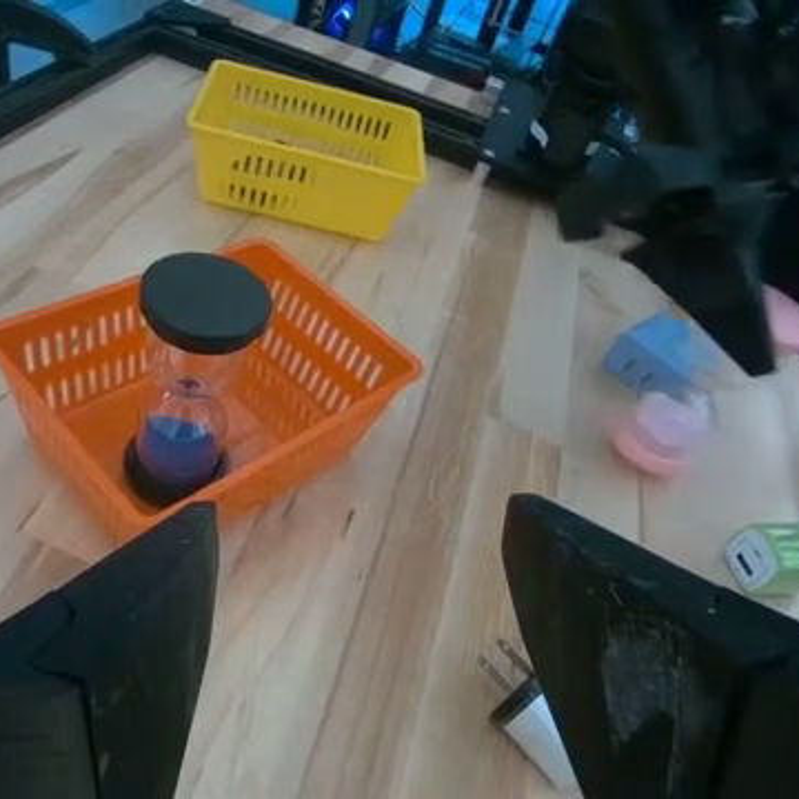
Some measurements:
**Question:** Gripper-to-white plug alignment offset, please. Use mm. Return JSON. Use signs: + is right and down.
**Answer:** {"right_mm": 68, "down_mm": 137}

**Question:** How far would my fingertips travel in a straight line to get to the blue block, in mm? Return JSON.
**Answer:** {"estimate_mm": 376}

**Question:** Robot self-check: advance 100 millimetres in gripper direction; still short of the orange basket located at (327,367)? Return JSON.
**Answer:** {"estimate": true}

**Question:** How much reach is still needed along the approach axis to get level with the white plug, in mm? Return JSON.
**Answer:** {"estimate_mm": 106}

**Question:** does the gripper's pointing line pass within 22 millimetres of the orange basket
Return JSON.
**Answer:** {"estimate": false}

